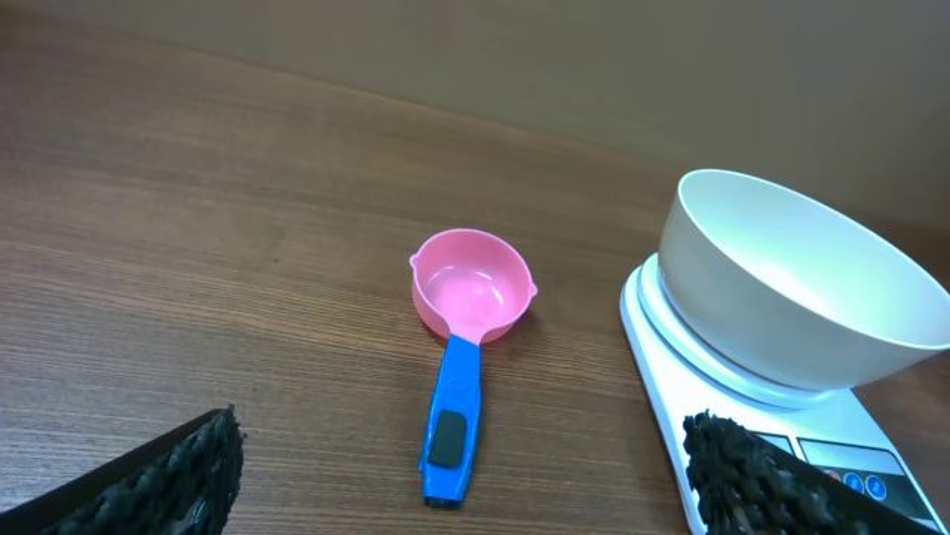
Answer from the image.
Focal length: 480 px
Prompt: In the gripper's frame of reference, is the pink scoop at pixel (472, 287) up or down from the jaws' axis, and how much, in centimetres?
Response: Go 7.9 cm down.

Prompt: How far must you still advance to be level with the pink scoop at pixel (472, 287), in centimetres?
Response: About 20.9 cm, forward only.

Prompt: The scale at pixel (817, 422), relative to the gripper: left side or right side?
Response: Should be right.

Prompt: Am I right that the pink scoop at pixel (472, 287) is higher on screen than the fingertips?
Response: Yes.

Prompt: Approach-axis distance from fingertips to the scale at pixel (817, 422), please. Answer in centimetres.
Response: Around 14.6 cm forward.

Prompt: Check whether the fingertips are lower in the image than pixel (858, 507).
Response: No.

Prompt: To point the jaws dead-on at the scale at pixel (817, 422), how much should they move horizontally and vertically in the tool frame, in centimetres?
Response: It's 20.4 cm right and 13.6 cm down.

